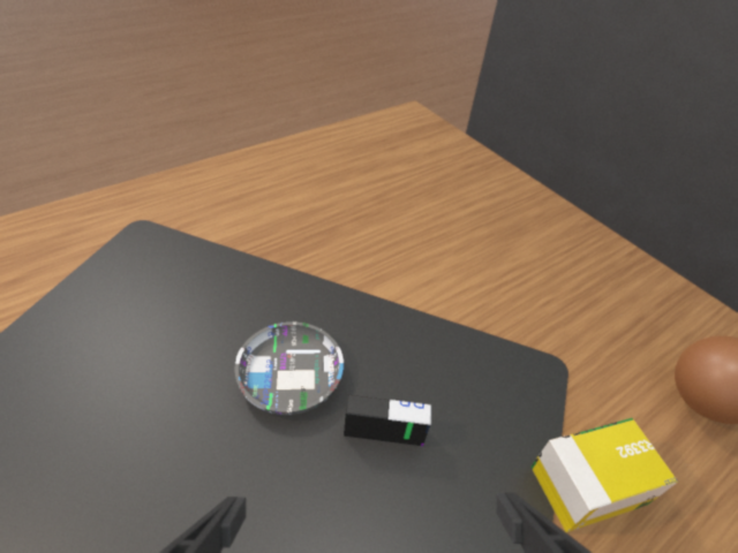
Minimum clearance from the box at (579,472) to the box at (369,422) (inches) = 3.1 inches
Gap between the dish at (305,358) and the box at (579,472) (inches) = 5.9 inches
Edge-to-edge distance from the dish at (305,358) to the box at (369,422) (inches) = 0.6 inches
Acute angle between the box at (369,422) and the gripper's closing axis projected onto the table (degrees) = 6 deg
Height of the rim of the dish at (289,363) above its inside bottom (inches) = 0.5 inches
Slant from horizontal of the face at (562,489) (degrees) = 90 deg
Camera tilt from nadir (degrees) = 45 deg
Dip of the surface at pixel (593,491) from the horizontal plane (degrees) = 0 deg
